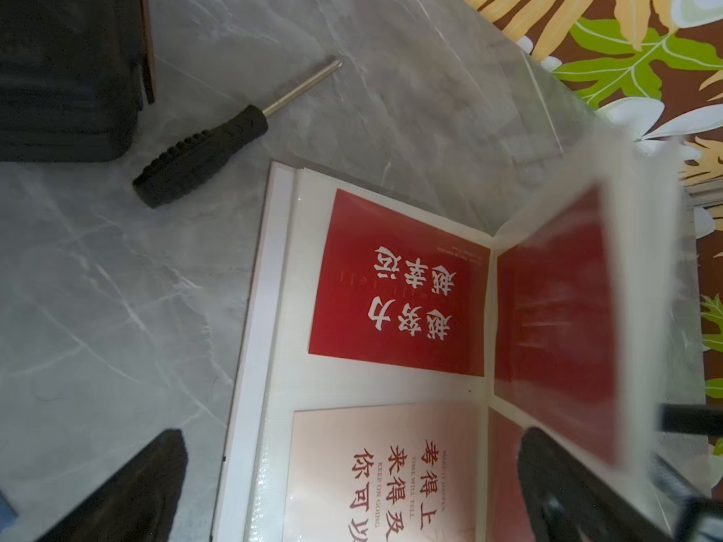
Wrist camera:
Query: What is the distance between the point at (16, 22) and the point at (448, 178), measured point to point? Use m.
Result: 0.249 metres.
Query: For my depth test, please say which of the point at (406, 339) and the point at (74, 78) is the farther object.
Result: The point at (406, 339).
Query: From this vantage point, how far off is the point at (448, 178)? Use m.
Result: 0.276 metres.
